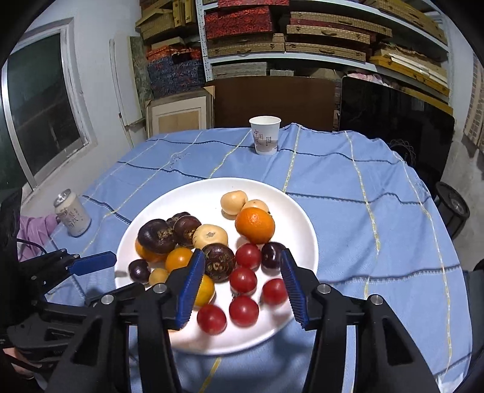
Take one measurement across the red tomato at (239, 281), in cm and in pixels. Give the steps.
Real size: about 2.8 cm
Opposite edges: (229, 281), (257, 281)
Size in the image = 257 - 229 = 28 px
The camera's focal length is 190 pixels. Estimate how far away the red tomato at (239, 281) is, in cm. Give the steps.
Depth = focal length * real size / size in the image = 190 * 2.8 / 28 = 19.0 cm
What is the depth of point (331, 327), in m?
0.053
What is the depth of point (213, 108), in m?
1.174
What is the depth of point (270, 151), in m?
0.425
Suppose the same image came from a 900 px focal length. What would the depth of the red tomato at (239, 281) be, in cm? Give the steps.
Depth = focal length * real size / size in the image = 900 * 2.8 / 28 = 90.0 cm
